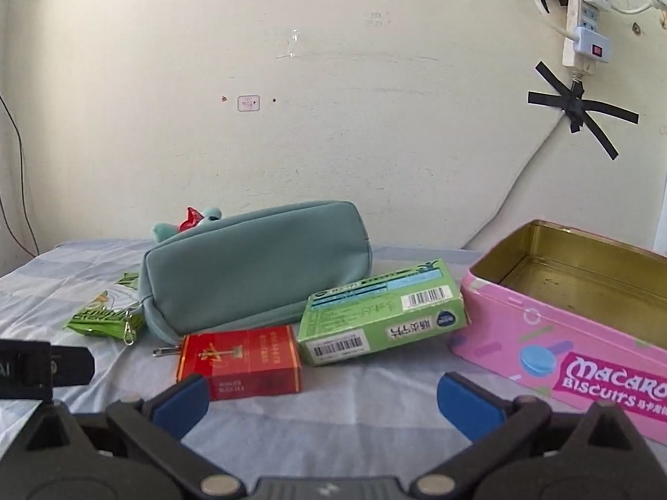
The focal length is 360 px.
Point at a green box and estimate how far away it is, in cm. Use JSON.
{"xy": [383, 318], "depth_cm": 25.6}
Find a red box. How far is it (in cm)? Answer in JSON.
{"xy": [241, 355], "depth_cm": 25.8}
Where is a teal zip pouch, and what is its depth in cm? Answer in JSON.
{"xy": [255, 269], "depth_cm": 32.2}
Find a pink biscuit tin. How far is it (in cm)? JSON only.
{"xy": [612, 347], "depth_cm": 18.7}
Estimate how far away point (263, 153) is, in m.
0.51
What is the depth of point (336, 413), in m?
0.24
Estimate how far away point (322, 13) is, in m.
0.40
